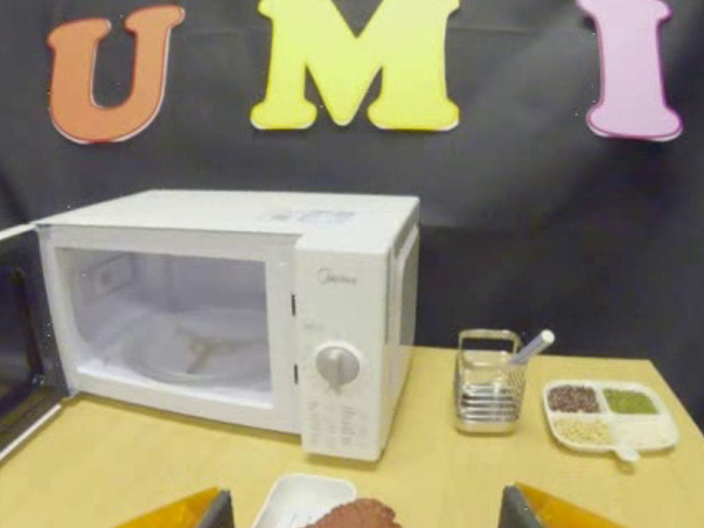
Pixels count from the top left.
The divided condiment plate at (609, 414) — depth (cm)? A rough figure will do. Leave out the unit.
55

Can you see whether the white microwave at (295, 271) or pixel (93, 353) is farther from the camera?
pixel (93, 353)

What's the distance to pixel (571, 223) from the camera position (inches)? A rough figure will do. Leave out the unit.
32

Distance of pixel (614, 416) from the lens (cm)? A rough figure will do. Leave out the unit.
55

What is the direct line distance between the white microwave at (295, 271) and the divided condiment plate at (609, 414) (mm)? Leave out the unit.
415

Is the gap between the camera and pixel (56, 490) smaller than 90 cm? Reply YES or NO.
YES

